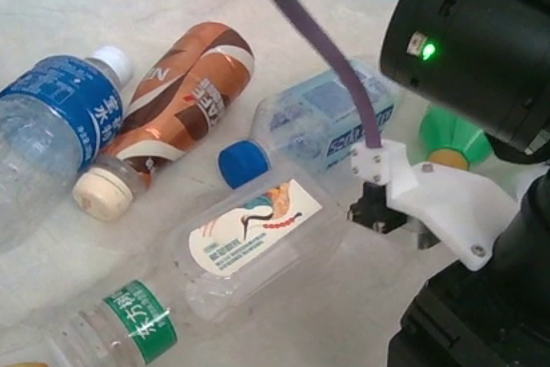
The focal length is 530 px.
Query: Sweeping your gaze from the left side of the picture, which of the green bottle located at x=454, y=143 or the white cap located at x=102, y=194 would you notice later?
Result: The green bottle.
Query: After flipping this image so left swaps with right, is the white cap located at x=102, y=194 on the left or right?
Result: Right.
